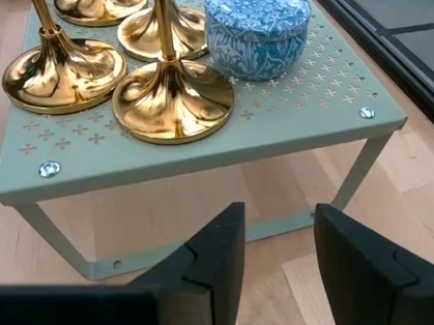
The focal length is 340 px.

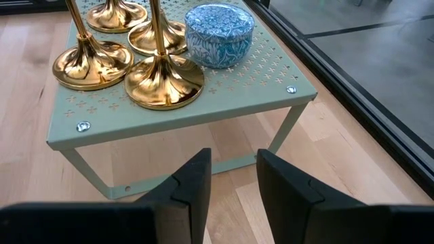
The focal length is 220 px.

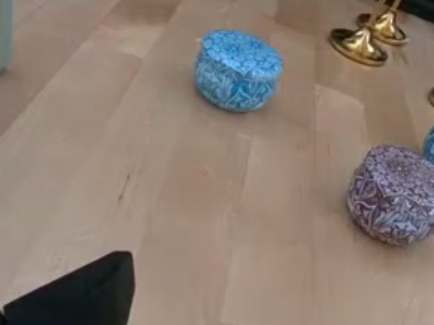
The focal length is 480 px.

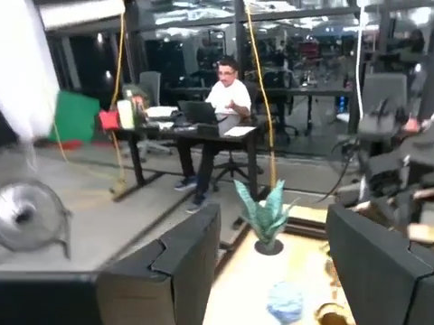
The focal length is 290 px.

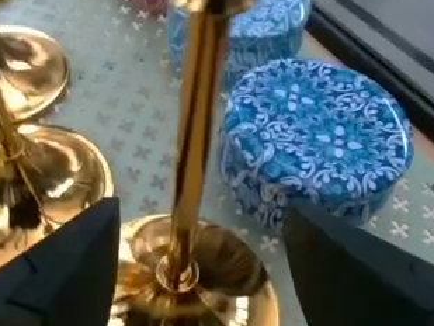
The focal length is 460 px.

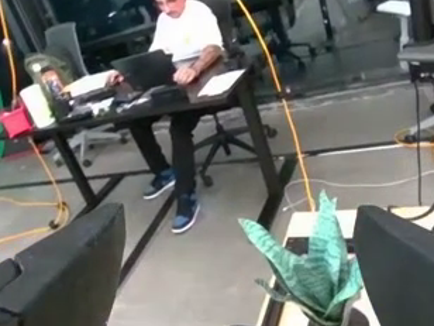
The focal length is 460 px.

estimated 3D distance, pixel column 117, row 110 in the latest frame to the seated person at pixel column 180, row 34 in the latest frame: 533 millimeters
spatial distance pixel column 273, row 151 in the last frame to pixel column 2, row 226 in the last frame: 2074 millimeters
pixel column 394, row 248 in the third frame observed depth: 303 millimeters
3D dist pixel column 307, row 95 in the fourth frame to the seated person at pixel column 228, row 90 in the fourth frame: 1481 millimeters
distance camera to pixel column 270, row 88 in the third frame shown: 355 millimeters
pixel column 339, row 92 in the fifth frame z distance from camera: 160 millimeters
